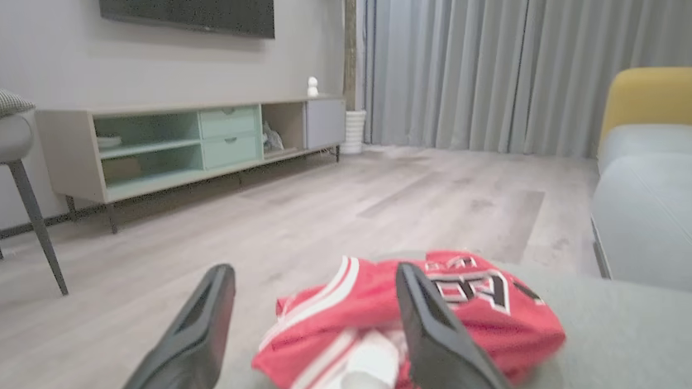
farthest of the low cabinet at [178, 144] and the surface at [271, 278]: low cabinet at [178, 144]
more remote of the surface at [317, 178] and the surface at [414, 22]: surface at [414, 22]
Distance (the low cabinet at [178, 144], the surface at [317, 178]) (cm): 100
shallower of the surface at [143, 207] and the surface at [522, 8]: surface at [143, 207]
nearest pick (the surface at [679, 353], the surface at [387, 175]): surface at [679, 353]
